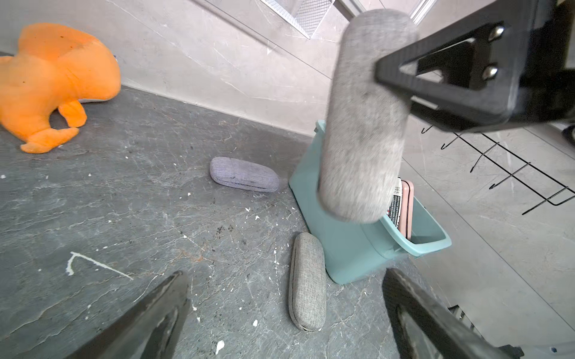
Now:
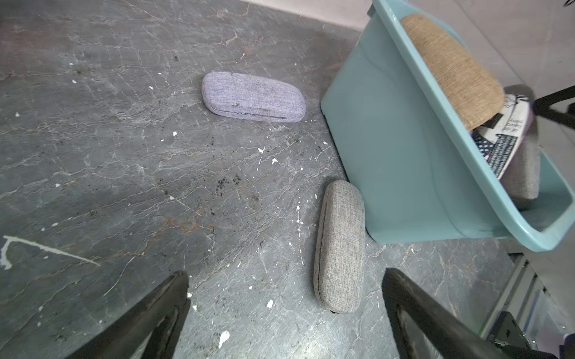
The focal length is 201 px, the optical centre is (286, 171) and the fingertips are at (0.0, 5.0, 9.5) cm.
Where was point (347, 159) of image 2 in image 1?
[309, 220]
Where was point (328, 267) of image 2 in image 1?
[299, 290]
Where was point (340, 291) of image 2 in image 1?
[308, 308]
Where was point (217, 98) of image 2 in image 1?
[221, 172]
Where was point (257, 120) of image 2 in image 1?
[245, 189]
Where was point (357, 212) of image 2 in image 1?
[318, 254]
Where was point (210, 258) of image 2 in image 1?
[211, 282]
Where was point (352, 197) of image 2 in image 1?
[314, 243]
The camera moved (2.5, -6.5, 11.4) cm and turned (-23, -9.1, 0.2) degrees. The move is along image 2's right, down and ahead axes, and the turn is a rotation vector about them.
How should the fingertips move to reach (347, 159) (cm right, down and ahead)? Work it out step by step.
Same point in image 1: (309, 220)
Lens distortion: small, but non-square pixels can throw off triangulation
Depth ≈ 33.3 cm
Right of the camera = (x - centre x) · depth / focal length = (347 - 286) · 33.3 / 201 = 10.1 cm
Down from the camera = (y - centre y) · depth / focal length = (159 - 171) · 33.3 / 201 = -2.0 cm
Offset = (right, down, depth) - fingertips = (10.1, -2.0, 33.3) - (0.0, 5.0, 9.5) = (10.1, -7.0, 23.8) cm
Between the fingers? no
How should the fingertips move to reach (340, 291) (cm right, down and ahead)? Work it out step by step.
Same point in image 1: (308, 308)
Lens distortion: small
Corrected for the turn = (308, 308) rotated by (23, 9.1, -0.2) degrees = (336, 213)
Disparity in y = 213 - 291 = -78 px
Pixels from centre = 213 - 171 = 42 px
Depth = (focal length · move down - pixels from centre · move ahead) / disparity = (201 · (-6.5) - 42 · 11.4) / (-78) = (-1306.5 - 478.8) / (-78) = -1785.3 / (-78) = 22.9 cm
Right of the camera ≈ 6.1 cm
Down from the camera ≈ 12.8 cm
Offset = (right, down, depth) - fingertips = (6.1, 12.8, 22.9) - (0.0, 5.0, 9.5) = (6.1, 7.8, 13.4) cm
Between the fingers? no
